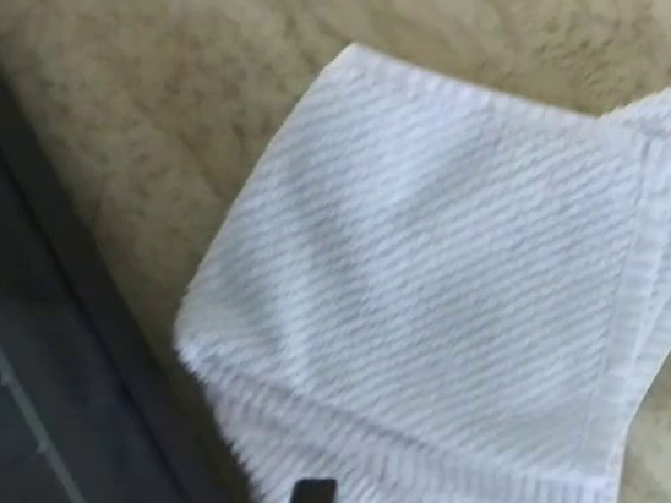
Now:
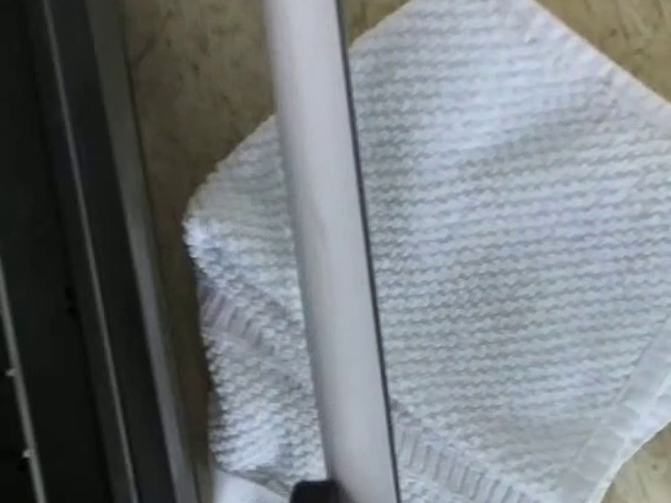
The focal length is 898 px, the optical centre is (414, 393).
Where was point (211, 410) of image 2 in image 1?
[253, 497]
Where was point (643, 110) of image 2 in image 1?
[530, 121]
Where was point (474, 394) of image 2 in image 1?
[473, 410]
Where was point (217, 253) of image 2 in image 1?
[212, 361]
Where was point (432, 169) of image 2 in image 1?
[369, 230]
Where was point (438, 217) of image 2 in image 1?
[389, 268]
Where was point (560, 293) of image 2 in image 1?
[516, 297]
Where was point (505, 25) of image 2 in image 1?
[386, 91]
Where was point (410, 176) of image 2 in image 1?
[353, 242]
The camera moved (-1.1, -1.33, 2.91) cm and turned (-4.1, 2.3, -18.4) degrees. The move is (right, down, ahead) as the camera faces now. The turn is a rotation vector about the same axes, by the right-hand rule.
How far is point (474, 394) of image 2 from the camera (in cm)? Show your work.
In image 1: (473, 410)
Lens distortion: small
Without the rotation = (473, 410) rotated by (4.1, -2.3, 18.4) degrees = (439, 359)
Parallax in x = 439 - 474 = -35 px
Pixels from centre = 439 - 414 = 25 px
Depth = (focal length * move right - pixels from centre * move ahead) / parallax = (898 * (-1.1) - 25 * 2.91) / (-35) = (-987.8 - 72.75) / (-35) = -1060.55 / (-35) = 30.3 cm
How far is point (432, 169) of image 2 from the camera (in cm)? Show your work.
In image 1: (369, 230)
Lens distortion: small
Without the rotation = (369, 230) rotated by (4.1, -2.3, 18.4) degrees = (398, 152)
Parallax in x = 398 - 432 = -34 px
Pixels from centre = 398 - 414 = -16 px
Depth = (focal length * move right - pixels from centre * move ahead) / parallax = (898 * (-1.1) - (-16) * 2.91) / (-34) = (-987.8 - (-46.56)) / (-34) = -941.24 / (-34) = 27.7 cm
